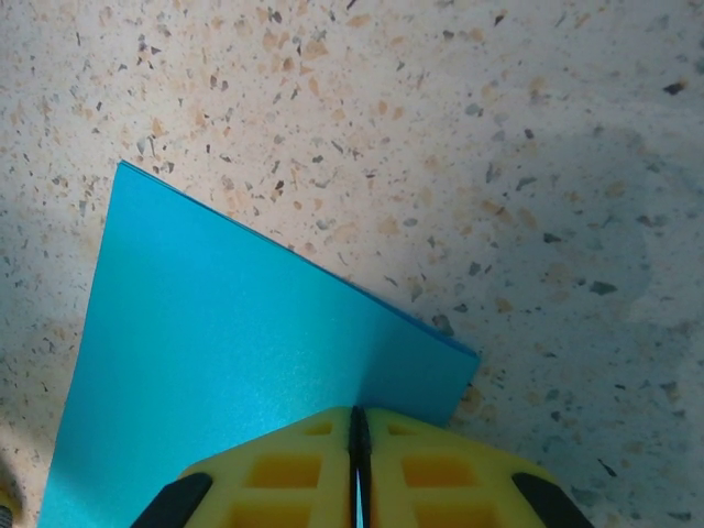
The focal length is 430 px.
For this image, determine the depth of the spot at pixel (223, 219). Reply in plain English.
From the look of it, the spot at pixel (223, 219) is 9.9 centimetres from the camera.
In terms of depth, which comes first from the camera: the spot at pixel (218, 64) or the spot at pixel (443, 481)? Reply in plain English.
Comparing the spot at pixel (218, 64) with the spot at pixel (443, 481), the nearer to the camera is the spot at pixel (443, 481).
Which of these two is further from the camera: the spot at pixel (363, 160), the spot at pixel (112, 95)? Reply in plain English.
Of the spot at pixel (363, 160) and the spot at pixel (112, 95), the more distant from the viewpoint is the spot at pixel (112, 95).
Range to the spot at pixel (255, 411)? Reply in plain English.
In this image, the depth of the spot at pixel (255, 411) is roughly 10.3 centimetres.
